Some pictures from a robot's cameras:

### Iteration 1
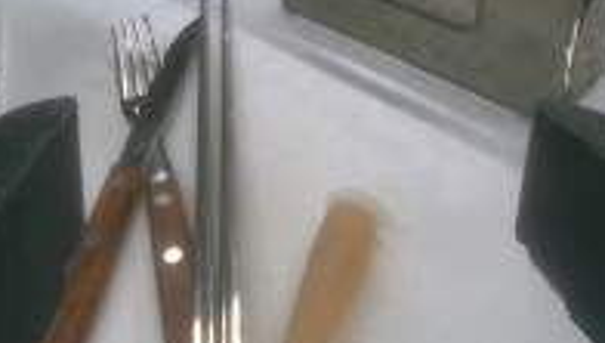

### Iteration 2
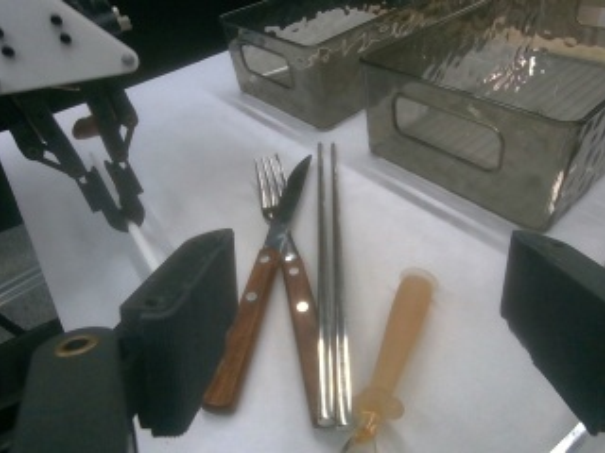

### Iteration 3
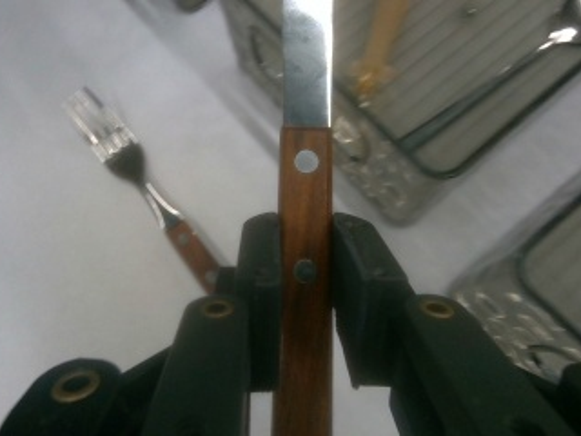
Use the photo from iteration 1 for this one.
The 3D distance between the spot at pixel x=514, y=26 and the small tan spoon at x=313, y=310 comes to 123 millimetres.
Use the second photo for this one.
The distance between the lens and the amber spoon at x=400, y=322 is 208 millimetres.
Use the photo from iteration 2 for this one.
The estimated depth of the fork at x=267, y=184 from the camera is 321 millimetres.
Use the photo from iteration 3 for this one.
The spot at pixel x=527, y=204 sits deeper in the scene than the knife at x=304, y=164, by 131 millimetres.
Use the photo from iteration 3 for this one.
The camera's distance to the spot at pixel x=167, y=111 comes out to 247 millimetres.
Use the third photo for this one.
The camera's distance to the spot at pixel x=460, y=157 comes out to 225 millimetres.
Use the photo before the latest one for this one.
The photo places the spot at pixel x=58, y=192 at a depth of 366 millimetres.
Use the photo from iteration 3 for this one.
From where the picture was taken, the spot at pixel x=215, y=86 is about 250 millimetres away.
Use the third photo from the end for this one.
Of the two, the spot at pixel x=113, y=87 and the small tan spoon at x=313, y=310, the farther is the spot at pixel x=113, y=87.
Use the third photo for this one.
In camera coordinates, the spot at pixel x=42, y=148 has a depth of 245 millimetres.
